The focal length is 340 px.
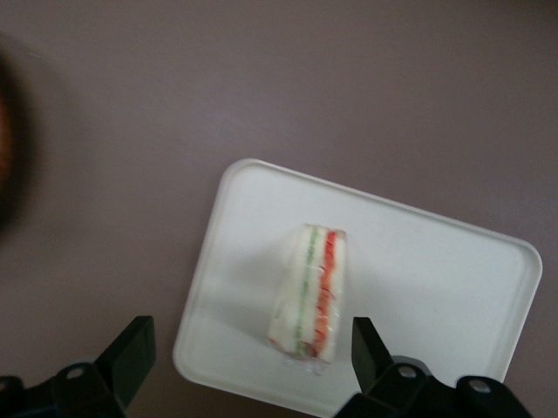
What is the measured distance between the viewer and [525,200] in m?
0.388

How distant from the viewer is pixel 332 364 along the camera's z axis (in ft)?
1.302

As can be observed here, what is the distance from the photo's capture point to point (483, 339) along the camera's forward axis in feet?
1.298

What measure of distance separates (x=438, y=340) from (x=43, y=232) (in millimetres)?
475

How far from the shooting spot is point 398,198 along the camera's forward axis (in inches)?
15.21

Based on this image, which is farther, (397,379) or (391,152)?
(391,152)

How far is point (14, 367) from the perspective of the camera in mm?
395

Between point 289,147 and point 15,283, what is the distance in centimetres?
35.3

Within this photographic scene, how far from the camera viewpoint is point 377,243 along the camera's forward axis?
0.388 meters

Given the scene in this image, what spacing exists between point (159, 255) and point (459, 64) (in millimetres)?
402

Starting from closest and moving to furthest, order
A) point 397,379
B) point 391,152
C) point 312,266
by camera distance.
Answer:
point 397,379 → point 312,266 → point 391,152

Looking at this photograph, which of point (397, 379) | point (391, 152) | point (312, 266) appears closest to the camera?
point (397, 379)

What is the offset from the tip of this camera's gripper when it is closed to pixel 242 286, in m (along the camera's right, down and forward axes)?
(-0.032, 0.031, 0.225)

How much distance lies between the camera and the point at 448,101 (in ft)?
1.247

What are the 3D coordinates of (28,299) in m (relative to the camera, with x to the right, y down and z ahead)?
(-0.294, 0.099, 0.390)

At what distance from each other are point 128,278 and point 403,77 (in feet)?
1.272

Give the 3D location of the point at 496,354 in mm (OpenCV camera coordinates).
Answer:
(254, 167, 397)

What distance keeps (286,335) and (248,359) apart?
10.2 centimetres

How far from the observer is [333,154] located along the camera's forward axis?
0.383 m

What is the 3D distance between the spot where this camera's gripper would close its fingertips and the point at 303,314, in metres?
0.171

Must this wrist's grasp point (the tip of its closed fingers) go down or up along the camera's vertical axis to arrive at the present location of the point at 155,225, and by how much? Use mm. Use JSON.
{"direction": "up", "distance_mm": 39}

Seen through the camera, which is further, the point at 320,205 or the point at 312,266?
the point at 320,205

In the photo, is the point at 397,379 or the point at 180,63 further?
the point at 180,63

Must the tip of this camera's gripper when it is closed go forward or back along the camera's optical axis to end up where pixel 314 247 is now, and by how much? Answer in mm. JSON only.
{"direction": "forward", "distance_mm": 210}

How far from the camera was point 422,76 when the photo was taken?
0.378 m

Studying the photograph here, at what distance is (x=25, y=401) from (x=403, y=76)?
408 millimetres

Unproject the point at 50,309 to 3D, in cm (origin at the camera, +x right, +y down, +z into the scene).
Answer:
(-26.9, 11.2, 39.1)
